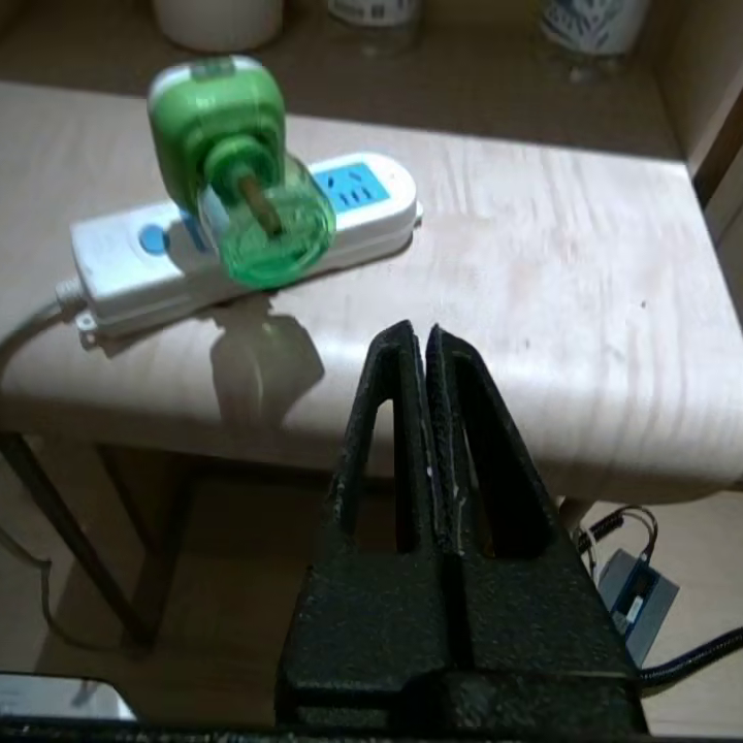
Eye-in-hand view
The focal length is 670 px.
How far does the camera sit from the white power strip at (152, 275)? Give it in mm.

Around 299 mm.

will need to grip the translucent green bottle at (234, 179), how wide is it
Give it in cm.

Around 4.9 cm.

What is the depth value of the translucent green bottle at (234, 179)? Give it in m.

Around 0.253 m.

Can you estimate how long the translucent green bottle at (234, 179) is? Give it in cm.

Around 8.8 cm.

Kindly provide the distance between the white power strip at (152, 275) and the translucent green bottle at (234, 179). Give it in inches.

Around 2.8 in.

